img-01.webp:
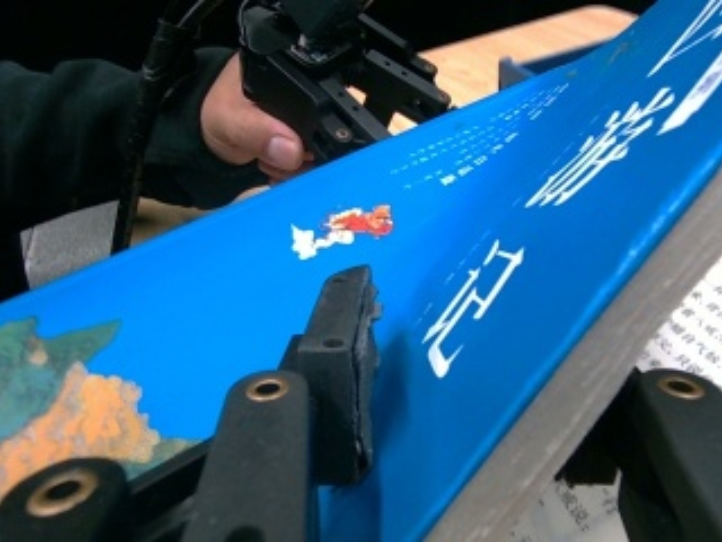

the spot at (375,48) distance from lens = 10 inches.
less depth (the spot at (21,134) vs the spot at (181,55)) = The spot at (181,55).
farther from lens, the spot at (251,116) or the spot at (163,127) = The spot at (163,127).
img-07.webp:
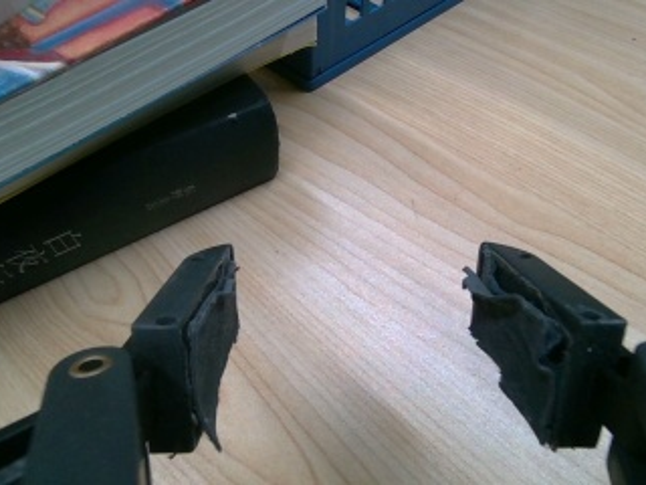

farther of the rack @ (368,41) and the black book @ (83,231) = The rack.
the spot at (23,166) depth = 4 inches.
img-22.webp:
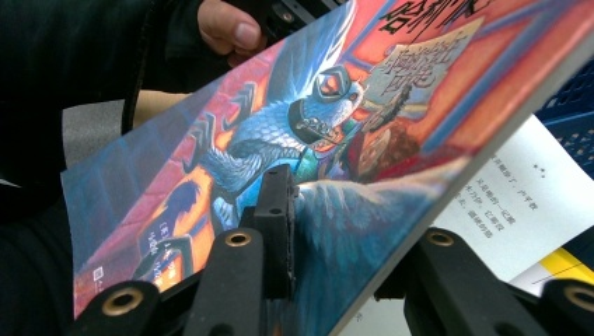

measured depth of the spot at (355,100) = 4 inches.
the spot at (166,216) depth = 5 inches.
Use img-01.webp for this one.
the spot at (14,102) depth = 13 inches.
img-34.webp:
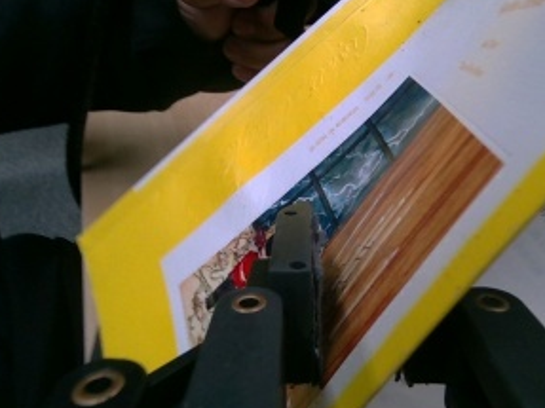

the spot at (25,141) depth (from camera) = 61 inches.
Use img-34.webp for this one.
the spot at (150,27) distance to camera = 10 inches.
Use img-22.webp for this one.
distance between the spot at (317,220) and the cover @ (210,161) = 3 inches.
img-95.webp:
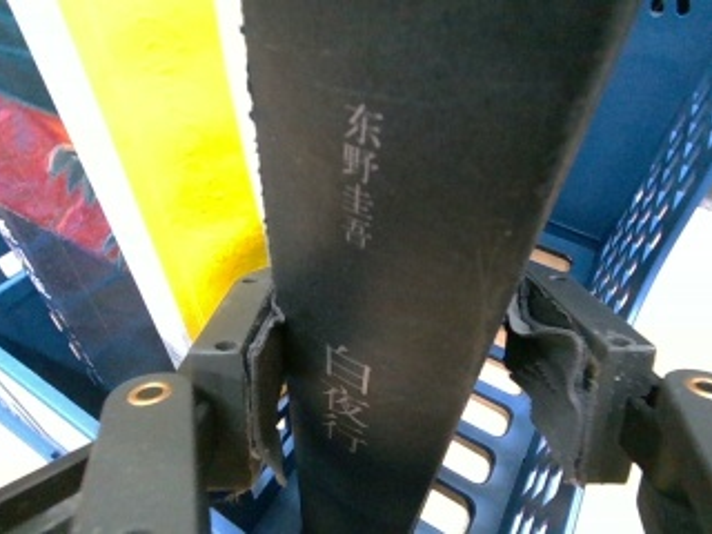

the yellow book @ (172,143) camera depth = 5 inches.
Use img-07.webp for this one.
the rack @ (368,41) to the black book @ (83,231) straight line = 7 inches.
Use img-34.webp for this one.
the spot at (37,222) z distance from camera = 48 inches.
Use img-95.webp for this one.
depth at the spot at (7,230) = 5 inches.
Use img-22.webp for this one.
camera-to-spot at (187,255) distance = 4 inches.
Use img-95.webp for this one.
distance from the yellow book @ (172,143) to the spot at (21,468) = 6 inches.
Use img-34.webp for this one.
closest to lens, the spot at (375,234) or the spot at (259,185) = The spot at (375,234).
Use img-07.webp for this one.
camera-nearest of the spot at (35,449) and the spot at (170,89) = The spot at (35,449).
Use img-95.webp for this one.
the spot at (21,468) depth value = 8 inches.
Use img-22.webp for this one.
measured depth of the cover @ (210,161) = 5 inches.
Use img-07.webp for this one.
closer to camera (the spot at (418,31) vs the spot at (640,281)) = The spot at (640,281).
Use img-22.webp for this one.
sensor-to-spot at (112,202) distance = 6 inches.
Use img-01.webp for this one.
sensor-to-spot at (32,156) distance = 13 inches.
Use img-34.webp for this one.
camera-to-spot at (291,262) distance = 3 inches.
